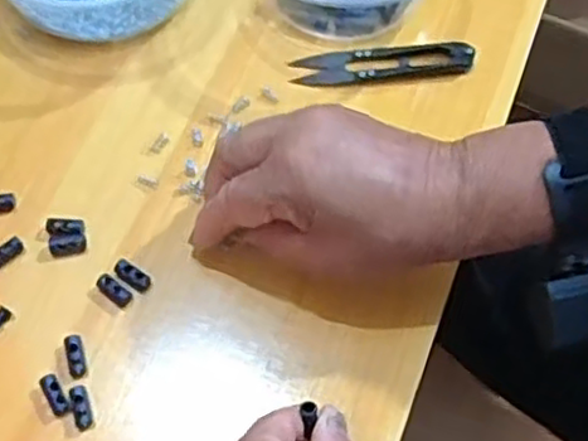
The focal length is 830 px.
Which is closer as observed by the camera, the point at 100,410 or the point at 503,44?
the point at 100,410

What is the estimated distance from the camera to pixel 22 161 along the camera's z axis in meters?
0.444

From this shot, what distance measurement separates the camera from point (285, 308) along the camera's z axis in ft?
1.340

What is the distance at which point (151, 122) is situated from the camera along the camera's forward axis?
457mm

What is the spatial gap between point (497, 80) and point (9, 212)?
276mm

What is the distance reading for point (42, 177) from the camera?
1.444ft

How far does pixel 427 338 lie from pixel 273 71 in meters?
0.178

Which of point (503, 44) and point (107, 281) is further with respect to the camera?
point (503, 44)

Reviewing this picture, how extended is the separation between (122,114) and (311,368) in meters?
0.178

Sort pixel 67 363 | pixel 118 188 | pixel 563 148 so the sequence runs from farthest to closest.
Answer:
pixel 118 188, pixel 67 363, pixel 563 148

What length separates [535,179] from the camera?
0.349m

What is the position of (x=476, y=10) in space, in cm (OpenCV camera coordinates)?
(10.8, -12.4, 48.8)

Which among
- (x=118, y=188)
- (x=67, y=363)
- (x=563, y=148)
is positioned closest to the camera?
(x=563, y=148)

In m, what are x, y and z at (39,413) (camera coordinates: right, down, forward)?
(-0.118, 0.089, 0.383)

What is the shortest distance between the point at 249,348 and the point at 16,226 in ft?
0.449

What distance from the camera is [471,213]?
0.354 metres

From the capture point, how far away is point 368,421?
385mm

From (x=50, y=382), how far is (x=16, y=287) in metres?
0.055

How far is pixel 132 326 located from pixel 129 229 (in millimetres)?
52

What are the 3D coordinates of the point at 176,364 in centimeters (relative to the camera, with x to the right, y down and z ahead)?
(-5.6, 6.9, 39.7)

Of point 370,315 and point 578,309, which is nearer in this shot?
point 578,309

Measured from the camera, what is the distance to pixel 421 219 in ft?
1.172

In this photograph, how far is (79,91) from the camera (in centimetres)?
47.0
